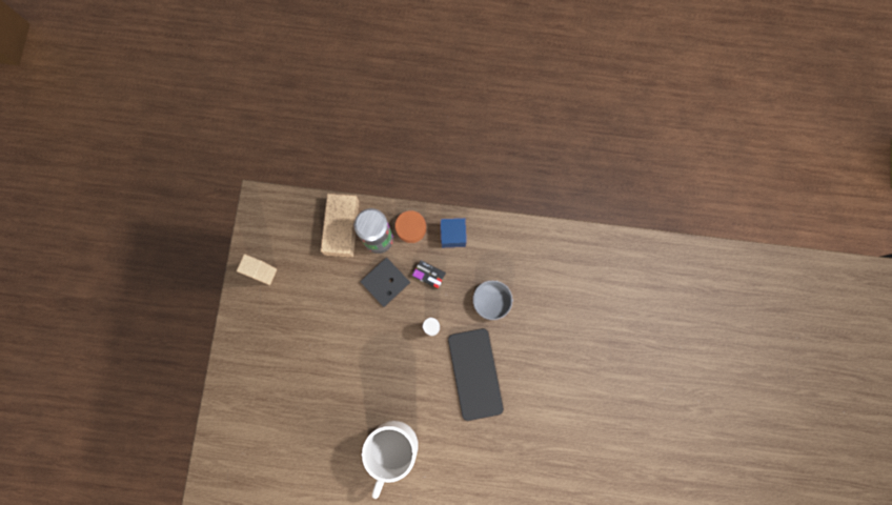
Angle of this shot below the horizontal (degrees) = 80
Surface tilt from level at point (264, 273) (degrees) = 90
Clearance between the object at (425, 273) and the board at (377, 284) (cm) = 1.0
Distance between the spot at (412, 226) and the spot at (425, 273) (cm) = 8.6
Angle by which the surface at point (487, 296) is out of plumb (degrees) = 90
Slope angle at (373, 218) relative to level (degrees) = 1
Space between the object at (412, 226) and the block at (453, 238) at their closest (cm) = 2.7
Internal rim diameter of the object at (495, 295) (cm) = 6.6
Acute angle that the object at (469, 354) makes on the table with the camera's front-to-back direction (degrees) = 12
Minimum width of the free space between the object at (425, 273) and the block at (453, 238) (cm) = 3.9
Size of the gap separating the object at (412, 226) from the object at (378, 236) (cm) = 0.9
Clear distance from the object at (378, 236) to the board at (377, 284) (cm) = 1.0
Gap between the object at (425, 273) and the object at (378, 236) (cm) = 6.0
